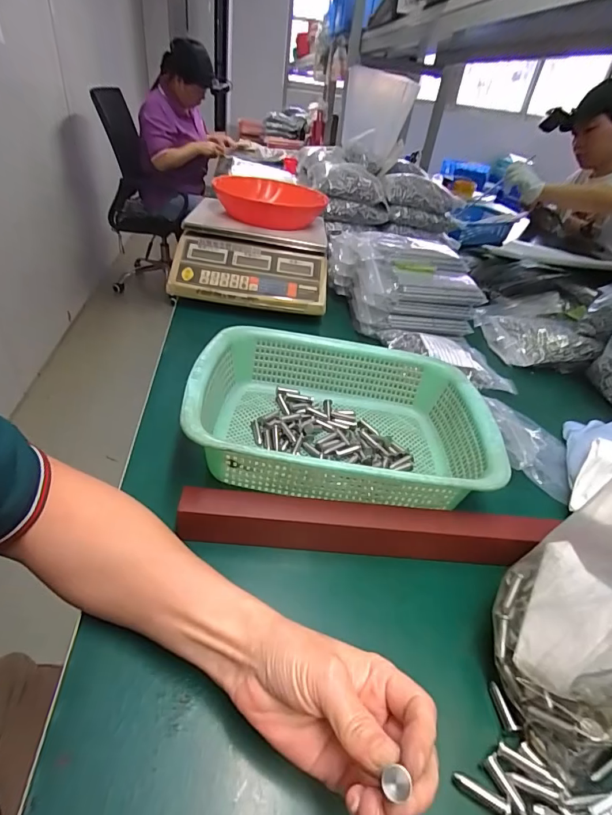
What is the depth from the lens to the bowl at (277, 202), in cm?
80.0
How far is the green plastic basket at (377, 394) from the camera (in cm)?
44.3
